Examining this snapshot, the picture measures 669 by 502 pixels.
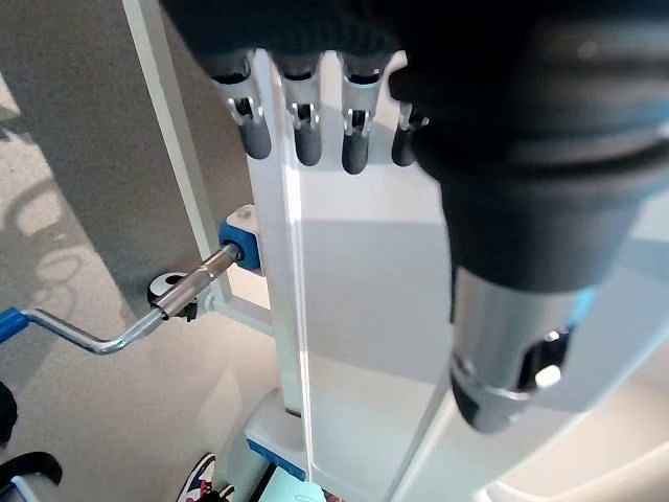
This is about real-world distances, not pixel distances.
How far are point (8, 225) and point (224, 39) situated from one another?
0.579 metres

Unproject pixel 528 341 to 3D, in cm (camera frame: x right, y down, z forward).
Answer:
(3.7, 1.4, 6.5)

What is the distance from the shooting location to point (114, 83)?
0.500 meters

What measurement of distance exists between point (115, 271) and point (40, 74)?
308mm

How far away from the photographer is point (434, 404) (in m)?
0.223

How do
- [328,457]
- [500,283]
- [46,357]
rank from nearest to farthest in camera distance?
[500,283]
[328,457]
[46,357]

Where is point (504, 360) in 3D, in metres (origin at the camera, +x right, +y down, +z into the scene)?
(0.034, 0.019, 0.070)

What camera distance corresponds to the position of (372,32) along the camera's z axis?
0.193 feet

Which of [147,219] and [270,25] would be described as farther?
[147,219]

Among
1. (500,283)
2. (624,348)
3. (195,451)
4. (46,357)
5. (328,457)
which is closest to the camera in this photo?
(500,283)

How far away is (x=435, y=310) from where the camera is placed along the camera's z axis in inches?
7.06

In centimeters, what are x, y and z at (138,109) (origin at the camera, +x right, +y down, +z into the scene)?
(-33.7, -26.5, 54.1)

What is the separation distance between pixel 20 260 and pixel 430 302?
1.956 feet

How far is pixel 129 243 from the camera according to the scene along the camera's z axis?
0.595 metres

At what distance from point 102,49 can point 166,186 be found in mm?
221

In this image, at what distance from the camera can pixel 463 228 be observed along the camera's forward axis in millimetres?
60

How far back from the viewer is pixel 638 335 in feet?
0.444

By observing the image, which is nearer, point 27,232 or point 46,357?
point 27,232

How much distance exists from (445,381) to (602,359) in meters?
0.083

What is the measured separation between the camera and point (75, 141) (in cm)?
48.2

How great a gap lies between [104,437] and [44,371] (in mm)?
226

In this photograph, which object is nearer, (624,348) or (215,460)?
(624,348)

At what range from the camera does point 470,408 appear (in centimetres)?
8.6
